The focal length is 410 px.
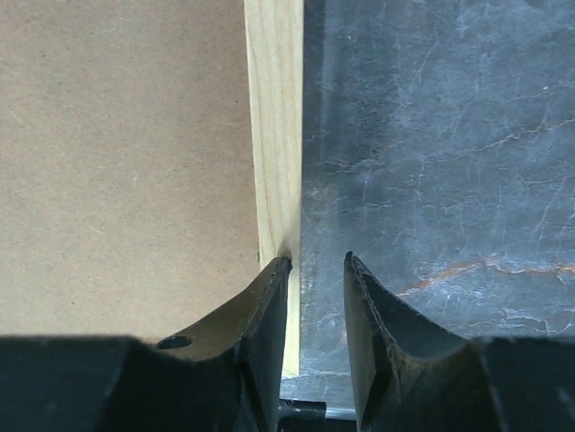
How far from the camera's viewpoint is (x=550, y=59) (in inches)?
4.77

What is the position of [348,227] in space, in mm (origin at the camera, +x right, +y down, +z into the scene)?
(25, 5, 162)

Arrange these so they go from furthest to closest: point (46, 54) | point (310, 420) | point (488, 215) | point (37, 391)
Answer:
1. point (310, 420)
2. point (488, 215)
3. point (46, 54)
4. point (37, 391)

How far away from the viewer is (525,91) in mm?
127

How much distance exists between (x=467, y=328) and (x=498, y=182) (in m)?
0.084

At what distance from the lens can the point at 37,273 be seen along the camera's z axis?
172 mm

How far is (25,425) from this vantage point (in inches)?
1.22

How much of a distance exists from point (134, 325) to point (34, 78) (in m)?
0.110

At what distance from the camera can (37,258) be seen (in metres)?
0.167

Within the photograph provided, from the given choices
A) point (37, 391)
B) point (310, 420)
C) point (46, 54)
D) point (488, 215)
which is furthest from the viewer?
point (310, 420)

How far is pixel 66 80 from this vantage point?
0.126m

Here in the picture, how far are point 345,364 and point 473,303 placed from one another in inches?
2.93

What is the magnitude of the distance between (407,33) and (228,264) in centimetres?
10.6

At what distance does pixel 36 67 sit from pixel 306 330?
14.9cm

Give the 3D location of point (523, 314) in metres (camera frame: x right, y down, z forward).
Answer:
(0.115, 0.048, 0.188)

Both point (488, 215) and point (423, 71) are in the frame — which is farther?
point (488, 215)

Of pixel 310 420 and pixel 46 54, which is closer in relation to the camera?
pixel 46 54

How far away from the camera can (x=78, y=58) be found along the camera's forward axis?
0.403ft

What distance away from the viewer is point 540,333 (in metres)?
0.195

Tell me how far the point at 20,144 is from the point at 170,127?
5.0 centimetres

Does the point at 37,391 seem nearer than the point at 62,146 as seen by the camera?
Yes

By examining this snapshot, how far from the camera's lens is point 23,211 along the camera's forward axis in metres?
0.154

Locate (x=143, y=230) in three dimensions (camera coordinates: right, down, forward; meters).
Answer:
(-0.054, 0.006, 0.157)
